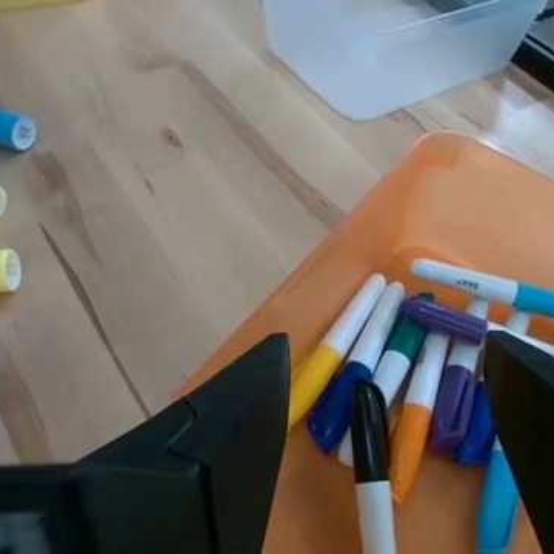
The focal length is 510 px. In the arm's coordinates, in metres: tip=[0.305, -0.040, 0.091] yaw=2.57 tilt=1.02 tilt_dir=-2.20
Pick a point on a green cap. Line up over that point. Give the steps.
Green cap: at (408, 333)
Where the gripper would land: (358, 481)
Gap right in the image: about 0.023 m
Gap up in the image: about 0.065 m
Image right, in the arm's axes = (cos(yaw), sin(yaw)) = (cos(2.57), sin(2.57)) = (-0.841, 0.541)
Image up, in the arm's axes = (-sin(yaw), cos(yaw)) = (-0.541, -0.841)
Move = gap right * image right + gap up * image up = 0.023 * (-0.841, 0.541) + 0.065 * (-0.541, -0.841) = (-0.055, -0.042) m
New position = tip + move = (0.305, -0.040) + (-0.055, -0.042) = (0.250, -0.082) m
Distance to move = sqrt((-0.055)^2 + (-0.042)^2) = 0.069 m
Lined up already (within 0.02 m)? 0.069 >= 0.02, so no
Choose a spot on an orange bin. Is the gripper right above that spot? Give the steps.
Orange bin: at (467, 210)
Where the gripper would land: (358, 481)
Gap right in the image: about 0.054 m
Gap up in the image: about 0.129 m
Image right, in the arm's axes = (cos(yaw), sin(yaw)) = (cos(2.57), sin(2.57)) = (-0.841, 0.541)
Image up, in the arm's axes = (-sin(yaw), cos(yaw)) = (-0.541, -0.841)
Move = gap right * image right + gap up * image up = 0.054 * (-0.841, 0.541) + 0.129 * (-0.541, -0.841) = (-0.115, -0.079) m
New position = tip + move = (0.305, -0.040) + (-0.115, -0.079) = (0.190, -0.119) m
Distance to move = sqrt((-0.115)^2 + (-0.079)^2) = 0.140 m
Lined up (within 0.02 m)? 0.140 >= 0.02, so no
